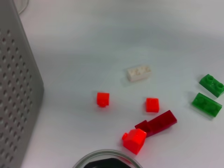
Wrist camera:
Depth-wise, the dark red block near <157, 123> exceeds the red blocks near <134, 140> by 3.3 cm.
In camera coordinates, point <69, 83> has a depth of 30.3 cm.
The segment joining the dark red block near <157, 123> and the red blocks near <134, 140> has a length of 4.7 cm.
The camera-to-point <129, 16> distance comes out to 39.4 cm.
